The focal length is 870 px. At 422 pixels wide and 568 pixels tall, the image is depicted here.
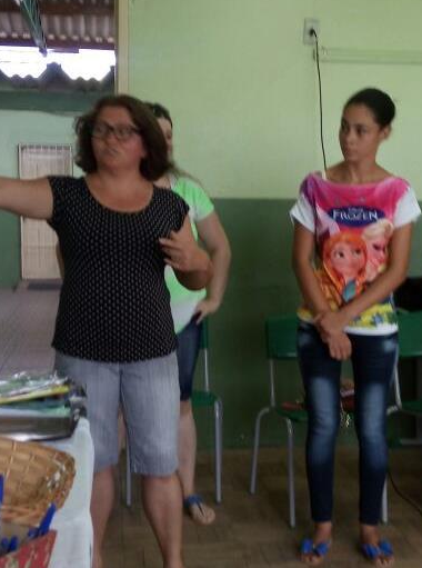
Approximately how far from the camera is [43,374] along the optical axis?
1904 mm

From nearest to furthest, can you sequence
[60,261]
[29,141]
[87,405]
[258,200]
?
1. [87,405]
2. [60,261]
3. [258,200]
4. [29,141]

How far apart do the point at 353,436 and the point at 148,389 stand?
2.28 metres

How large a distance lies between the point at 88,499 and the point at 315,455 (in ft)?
5.43

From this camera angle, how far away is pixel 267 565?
2845 millimetres

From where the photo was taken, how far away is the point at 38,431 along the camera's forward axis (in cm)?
153

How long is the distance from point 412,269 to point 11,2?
4.45 metres

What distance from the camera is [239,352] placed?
162 inches

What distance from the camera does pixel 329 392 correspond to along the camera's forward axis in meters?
2.79

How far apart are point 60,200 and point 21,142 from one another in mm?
10704

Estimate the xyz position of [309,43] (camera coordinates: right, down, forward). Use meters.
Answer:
(0.45, -1.09, 4.03)

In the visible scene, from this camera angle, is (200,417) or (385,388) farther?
(200,417)

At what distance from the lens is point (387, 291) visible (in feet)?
8.92

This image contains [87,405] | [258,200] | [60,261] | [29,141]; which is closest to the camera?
[87,405]

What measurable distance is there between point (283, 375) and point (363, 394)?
1351 mm

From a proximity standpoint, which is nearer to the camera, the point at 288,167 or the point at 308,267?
the point at 308,267

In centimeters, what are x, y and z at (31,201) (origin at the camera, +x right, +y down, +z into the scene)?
(-40, -18, 199)

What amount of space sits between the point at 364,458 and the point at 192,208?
1.02 metres

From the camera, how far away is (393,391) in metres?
3.87

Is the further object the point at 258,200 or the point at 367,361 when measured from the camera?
the point at 258,200

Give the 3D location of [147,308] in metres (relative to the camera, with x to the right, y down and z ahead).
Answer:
(-0.16, 0.06, 2.14)

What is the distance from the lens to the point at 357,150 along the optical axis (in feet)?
9.03

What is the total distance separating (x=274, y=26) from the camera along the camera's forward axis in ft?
13.1
